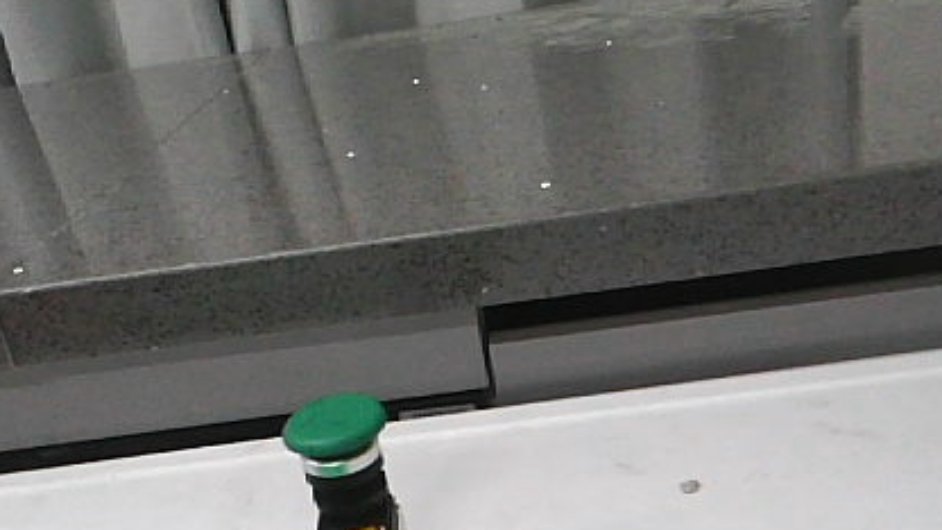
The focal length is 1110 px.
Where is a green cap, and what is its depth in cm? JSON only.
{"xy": [338, 424], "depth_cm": 40.7}
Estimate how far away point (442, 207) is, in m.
0.55
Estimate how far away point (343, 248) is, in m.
0.52
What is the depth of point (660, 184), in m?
0.53
